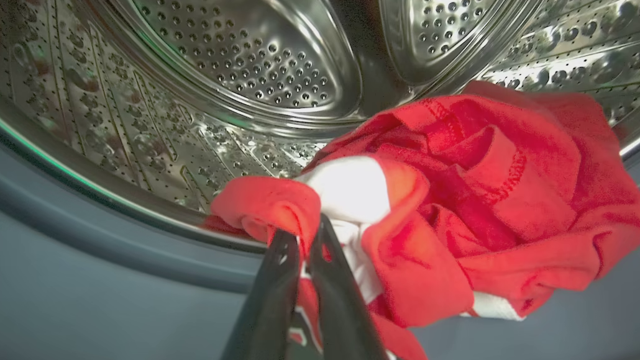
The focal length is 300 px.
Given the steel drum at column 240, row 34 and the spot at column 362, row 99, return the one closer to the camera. steel drum at column 240, row 34
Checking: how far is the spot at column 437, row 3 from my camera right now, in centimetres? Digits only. 34.2
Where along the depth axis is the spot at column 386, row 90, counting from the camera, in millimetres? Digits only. 405
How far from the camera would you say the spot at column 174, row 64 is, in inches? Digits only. 14.9
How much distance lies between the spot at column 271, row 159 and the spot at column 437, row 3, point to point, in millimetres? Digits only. 261
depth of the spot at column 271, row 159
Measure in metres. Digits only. 0.383
